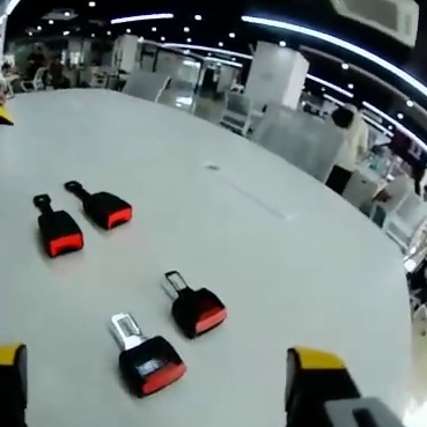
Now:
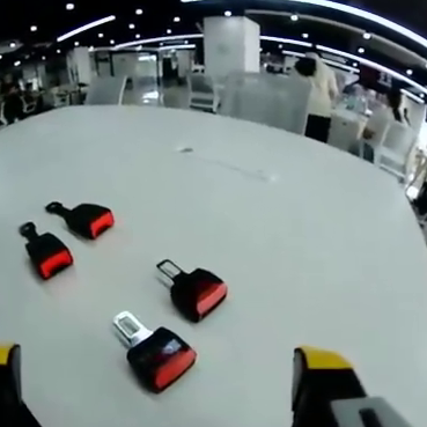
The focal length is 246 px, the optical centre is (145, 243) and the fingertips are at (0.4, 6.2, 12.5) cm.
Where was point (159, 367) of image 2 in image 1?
[149, 374]
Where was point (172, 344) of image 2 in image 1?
[166, 354]
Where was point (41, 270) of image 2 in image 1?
[48, 247]
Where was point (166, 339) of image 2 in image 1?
[160, 349]
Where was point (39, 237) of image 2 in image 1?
[54, 213]
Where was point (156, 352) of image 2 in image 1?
[149, 359]
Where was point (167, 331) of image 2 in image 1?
[163, 341]
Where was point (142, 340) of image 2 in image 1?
[137, 345]
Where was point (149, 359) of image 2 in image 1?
[141, 364]
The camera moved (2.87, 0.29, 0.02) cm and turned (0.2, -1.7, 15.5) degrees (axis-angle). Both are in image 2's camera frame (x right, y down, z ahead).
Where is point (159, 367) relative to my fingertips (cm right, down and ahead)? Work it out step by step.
Match in image 1: (149, 374)
Lens distortion: too large to triangulate
Depth by eye ≈ 18.8 cm
Right of the camera ≈ 1.2 cm
Down from the camera ≈ 10.5 cm
Offset = (right, down, depth) − fingertips = (1.2, 10.5, 18.8) − (0.4, 6.2, 12.5) = (0.8, 4.3, 6.3) cm
Would the fingertips close on that exact spot? no
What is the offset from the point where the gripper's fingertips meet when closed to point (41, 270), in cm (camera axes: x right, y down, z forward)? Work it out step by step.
Match in image 1: (48, 247)
Lens distortion: too large to triangulate
Depth by eye ≈ 29.0 cm
Right of the camera ≈ -13.3 cm
Down from the camera ≈ 3.4 cm
Offset = (right, down, depth) − fingertips = (-13.3, 3.4, 29.0) − (0.4, 6.2, 12.5) = (-13.7, -2.8, 16.5) cm
Would the fingertips close on that exact spot? no
